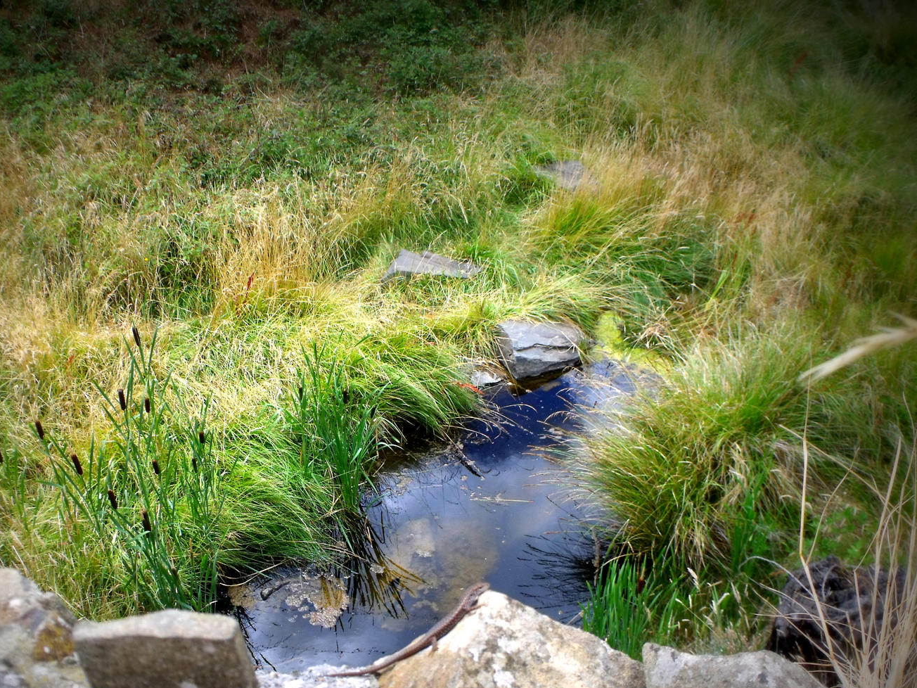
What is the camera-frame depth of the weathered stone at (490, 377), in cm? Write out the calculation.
Edges: (469, 380), (507, 380)
Actual size across the view ≈ 24.1 cm
Size in the image = 507 − 469 = 38 px
Focal length ≈ 690 px
Distance = focal length × actual size ÷ size in the image = 690 × 24.1 ÷ 38 = 437.6 cm
